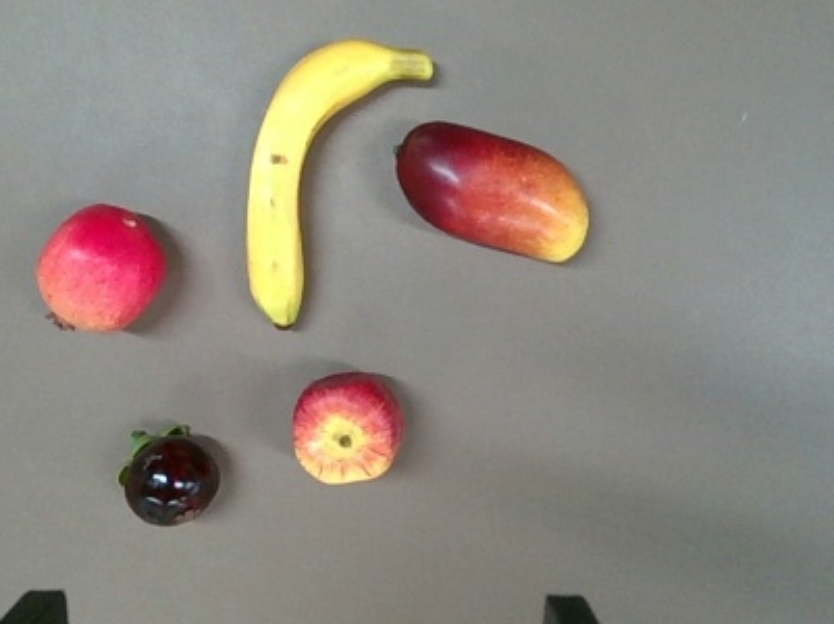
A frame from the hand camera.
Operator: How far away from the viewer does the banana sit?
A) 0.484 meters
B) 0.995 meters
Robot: A
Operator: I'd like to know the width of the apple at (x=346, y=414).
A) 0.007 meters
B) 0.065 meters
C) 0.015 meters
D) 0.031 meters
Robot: B
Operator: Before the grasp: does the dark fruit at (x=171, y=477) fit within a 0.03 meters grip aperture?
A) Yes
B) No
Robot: B
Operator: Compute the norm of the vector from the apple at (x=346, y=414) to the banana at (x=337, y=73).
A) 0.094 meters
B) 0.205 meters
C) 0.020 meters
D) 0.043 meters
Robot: B
